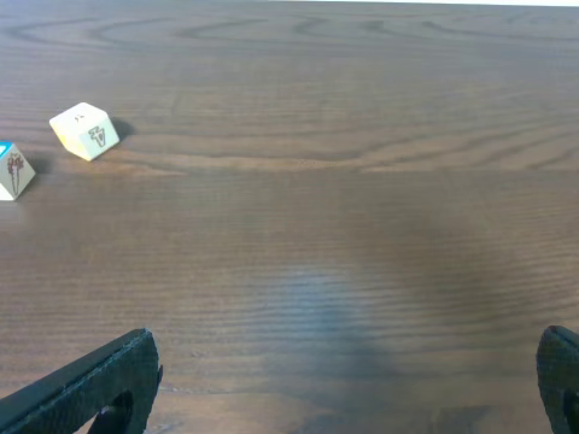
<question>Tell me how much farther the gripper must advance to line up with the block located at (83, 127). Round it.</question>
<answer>Looks like 9in.</answer>
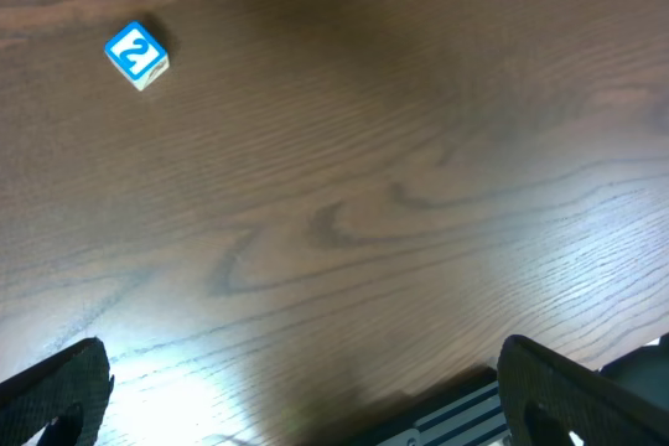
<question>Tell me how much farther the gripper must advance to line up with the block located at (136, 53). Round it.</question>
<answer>Looks like 9in.</answer>
